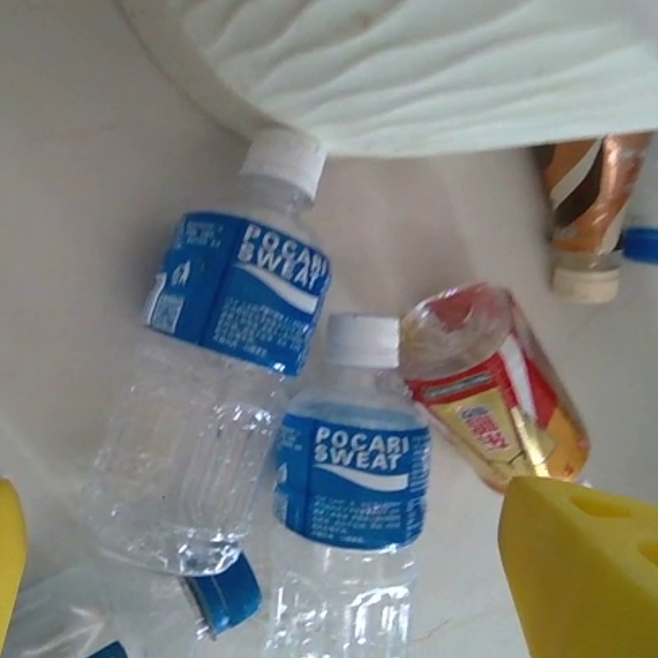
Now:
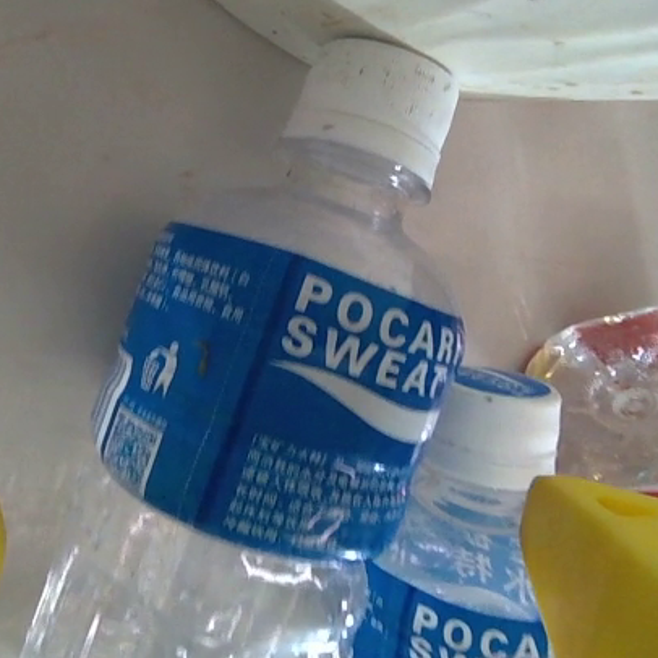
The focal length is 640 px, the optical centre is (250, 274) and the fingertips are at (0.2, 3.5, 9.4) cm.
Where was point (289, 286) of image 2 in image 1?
[240, 229]
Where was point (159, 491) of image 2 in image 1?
[181, 328]
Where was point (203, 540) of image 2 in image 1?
[202, 351]
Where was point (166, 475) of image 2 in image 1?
[185, 320]
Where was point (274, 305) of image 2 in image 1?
[234, 238]
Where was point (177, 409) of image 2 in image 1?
[190, 289]
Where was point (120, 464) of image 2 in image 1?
[162, 320]
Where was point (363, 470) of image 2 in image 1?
[278, 318]
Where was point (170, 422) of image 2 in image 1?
[187, 296]
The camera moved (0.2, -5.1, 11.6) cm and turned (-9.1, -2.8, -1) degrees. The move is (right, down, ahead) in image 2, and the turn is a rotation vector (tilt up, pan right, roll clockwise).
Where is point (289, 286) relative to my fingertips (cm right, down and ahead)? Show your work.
Same point in image 1: (240, 229)
Lens distortion: small
Without the rotation = (240, 229) rotated by (9.1, 2.8, 1) degrees = (273, 125)
Disparity in y = 125 - 286 = -161 px
Pixels from centre = 125 - 274 = -149 px
Depth = (focal length * move down - pixels from centre * move ahead) / disparity = (640 * (-5.1) - (-149) * 11.6) / (-161) = (-3264 - (-1728.4)) / (-161) = -1535.6 / (-161) = 9.5 cm
Right of the camera = (x - centre x) * depth / focal length = (289 - 250) * 9.5 / 640 = 0.6 cm
Down from the camera = (y - centre y) * depth / focal length = (286 - 274) * 9.5 / 640 = 0.2 cm
Offset = (right, down, depth) - fingertips = (0.6, 0.2, 9.5) - (0.2, 3.5, 9.4) = (0.4, -3.3, 0.1) cm
Between the fingers? no
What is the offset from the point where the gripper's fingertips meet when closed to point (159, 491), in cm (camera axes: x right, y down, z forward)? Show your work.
Same point in image 1: (181, 328)
Lens distortion: small
Without the rotation = (181, 328) rotated by (9.1, 2.8, 1) degrees = (213, 225)
Disparity in y = 225 - 491 = -266 px
Pixels from centre = 225 - 274 = -49 px
Depth = (focal length * move down - pixels from centre * move ahead) / disparity = (640 * (-5.1) - (-49) * 11.6) / (-266) = (-3264 - (-568.4)) / (-266) = -2695.6 / (-266) = 10.1 cm
Right of the camera = (x - centre x) * depth / focal length = (159 - 250) * 10.1 / 640 = -1.4 cm
Down from the camera = (y - centre y) * depth / focal length = (491 - 274) * 10.1 / 640 = 3.4 cm
Offset = (right, down, depth) - fingertips = (-1.4, 3.4, 10.1) - (0.2, 3.5, 9.4) = (-1.6, -0.1, 0.7) cm
Between the fingers? maybe
